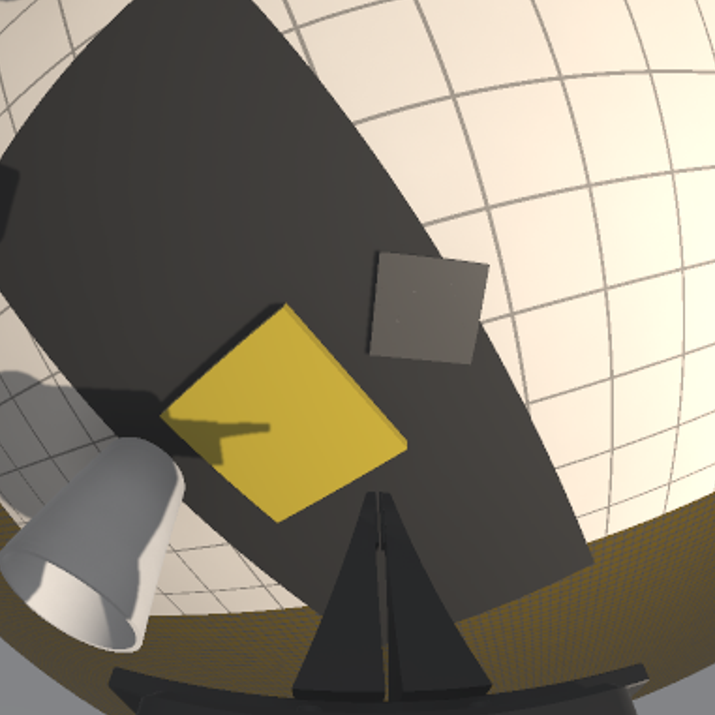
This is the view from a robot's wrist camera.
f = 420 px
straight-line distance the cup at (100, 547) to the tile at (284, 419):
10.5 cm
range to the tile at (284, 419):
20.1 cm
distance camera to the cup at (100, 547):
14.3 cm
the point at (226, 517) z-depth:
24.0 cm
